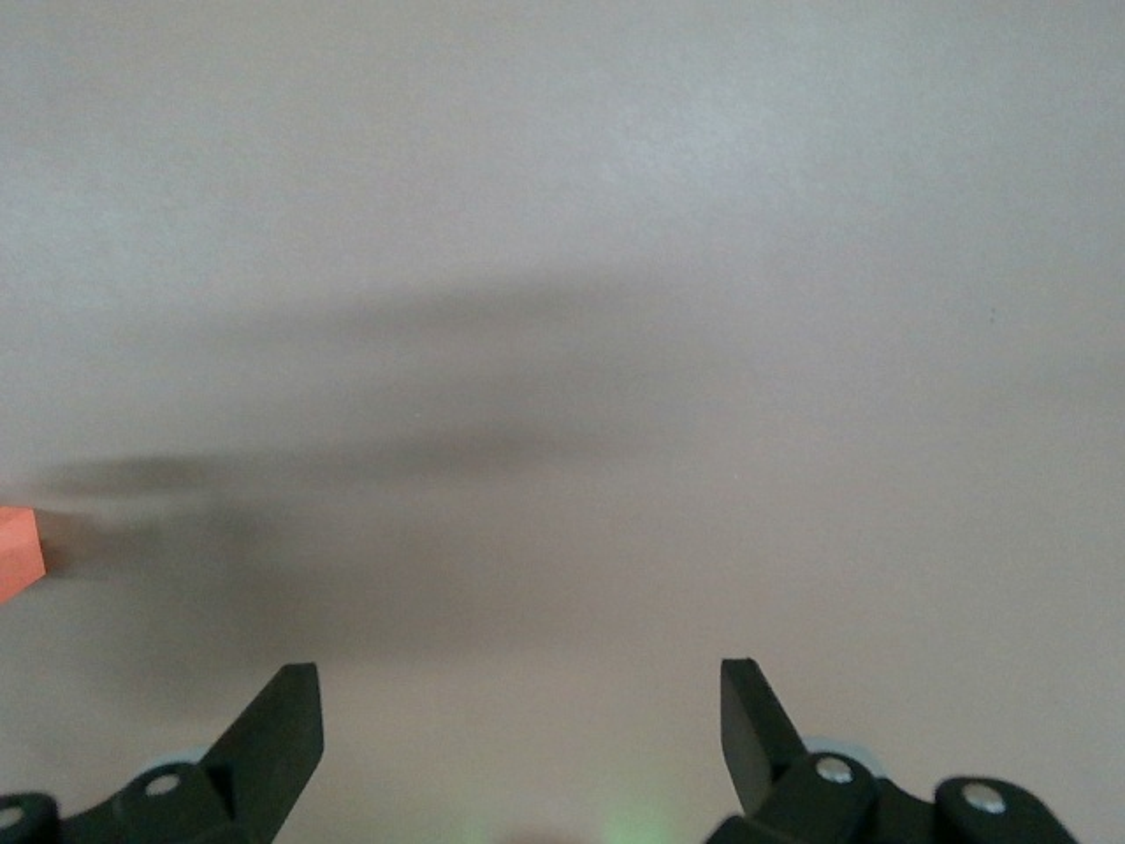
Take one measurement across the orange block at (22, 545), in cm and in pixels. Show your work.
True span: about 6.8 cm
Edge pixels: (22, 509), (22, 589)
Apparent span = 589 - 509 = 80 px
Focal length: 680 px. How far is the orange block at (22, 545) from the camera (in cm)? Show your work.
Depth = focal length * true span / apparent span = 680 * 6.8 / 80 = 57.8 cm
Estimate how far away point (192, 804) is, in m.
0.101
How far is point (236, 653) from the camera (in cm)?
61.3
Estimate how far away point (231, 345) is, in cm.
53.1
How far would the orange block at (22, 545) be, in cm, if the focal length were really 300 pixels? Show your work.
Depth = focal length * true span / apparent span = 300 * 6.8 / 80 = 25.5 cm
